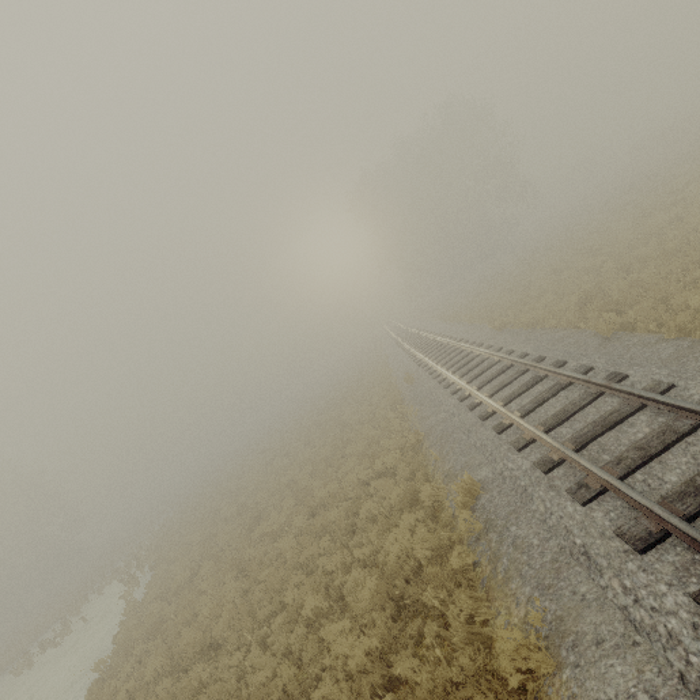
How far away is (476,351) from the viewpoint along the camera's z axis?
1778cm

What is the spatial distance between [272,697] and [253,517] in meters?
12.0

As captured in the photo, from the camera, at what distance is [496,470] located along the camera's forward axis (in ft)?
29.7

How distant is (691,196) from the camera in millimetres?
18750

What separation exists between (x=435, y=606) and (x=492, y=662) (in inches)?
64.4

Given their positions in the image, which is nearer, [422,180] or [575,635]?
[575,635]

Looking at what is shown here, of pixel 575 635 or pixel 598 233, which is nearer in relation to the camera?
pixel 575 635

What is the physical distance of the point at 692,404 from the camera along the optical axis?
252 inches

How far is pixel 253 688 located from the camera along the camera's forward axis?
27.2 feet

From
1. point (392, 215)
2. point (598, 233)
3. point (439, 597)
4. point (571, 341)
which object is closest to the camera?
point (439, 597)

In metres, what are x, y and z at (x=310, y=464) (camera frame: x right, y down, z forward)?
(-1.97, 5.40, 21.20)

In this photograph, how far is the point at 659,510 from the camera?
5192 mm

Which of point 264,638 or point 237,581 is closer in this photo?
point 264,638

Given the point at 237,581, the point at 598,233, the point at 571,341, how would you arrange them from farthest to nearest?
the point at 598,233
the point at 237,581
the point at 571,341

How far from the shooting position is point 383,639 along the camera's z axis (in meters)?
7.05

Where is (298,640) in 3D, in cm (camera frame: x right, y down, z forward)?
(-97, 522, 818)

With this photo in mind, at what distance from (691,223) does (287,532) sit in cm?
1705

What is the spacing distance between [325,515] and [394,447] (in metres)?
3.35

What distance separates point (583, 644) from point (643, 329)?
8.37m

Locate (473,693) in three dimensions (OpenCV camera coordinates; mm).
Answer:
(1377, 3879, 5334)

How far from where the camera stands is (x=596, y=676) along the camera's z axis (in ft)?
14.9
